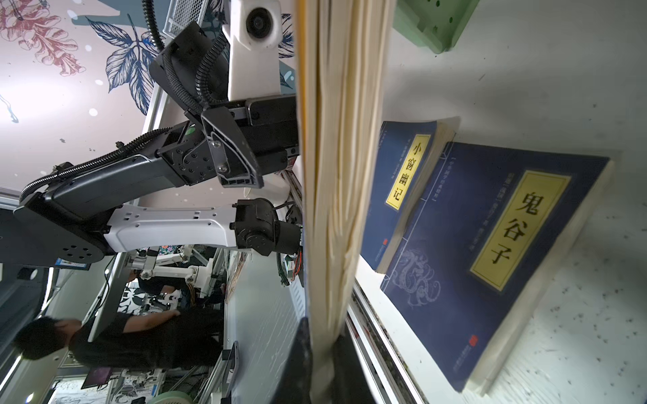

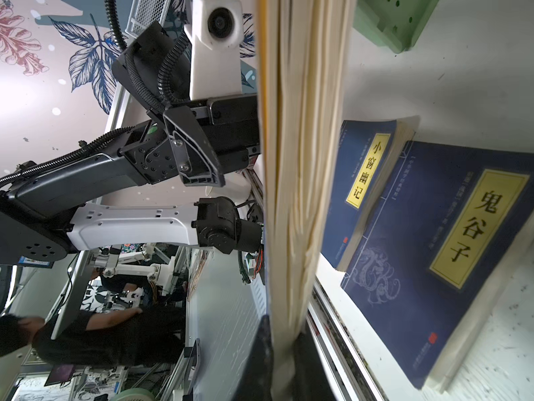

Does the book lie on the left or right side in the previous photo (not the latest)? right
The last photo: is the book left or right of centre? right
